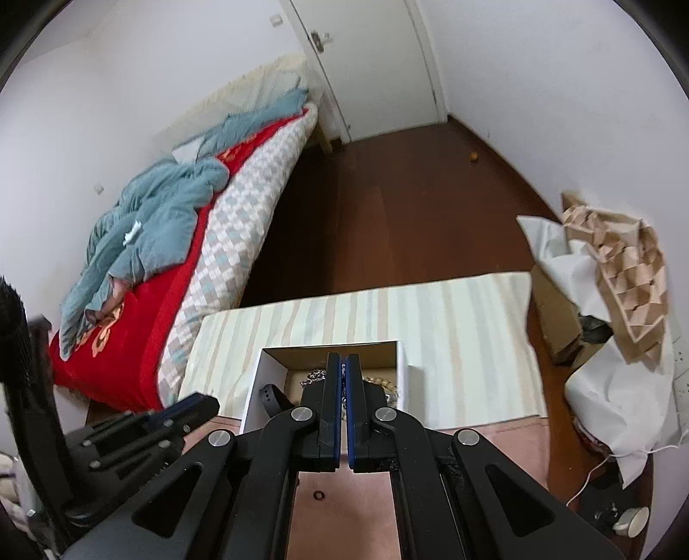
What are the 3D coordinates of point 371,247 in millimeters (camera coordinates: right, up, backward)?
(129, 201, -1149)

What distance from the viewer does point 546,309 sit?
59.2 centimetres

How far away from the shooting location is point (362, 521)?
22.0 cm

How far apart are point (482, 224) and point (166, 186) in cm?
134.2

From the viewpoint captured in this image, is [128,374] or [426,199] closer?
[128,374]

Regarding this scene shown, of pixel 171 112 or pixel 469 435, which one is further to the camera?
pixel 171 112

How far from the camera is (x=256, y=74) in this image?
1.42 m

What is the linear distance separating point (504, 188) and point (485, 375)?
4.069 feet

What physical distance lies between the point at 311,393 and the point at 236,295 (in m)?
0.56

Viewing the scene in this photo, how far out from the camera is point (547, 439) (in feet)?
0.68

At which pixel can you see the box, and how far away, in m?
[256, 386], 0.303 m

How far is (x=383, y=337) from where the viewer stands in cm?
36.5

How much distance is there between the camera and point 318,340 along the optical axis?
39.5cm

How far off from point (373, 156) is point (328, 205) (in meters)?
0.60

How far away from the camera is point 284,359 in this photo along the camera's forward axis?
13.63 inches

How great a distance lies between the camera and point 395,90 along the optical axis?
1629mm

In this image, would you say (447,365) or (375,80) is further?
(375,80)

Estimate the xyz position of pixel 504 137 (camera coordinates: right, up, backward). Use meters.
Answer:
(0.863, 0.829, -1.042)
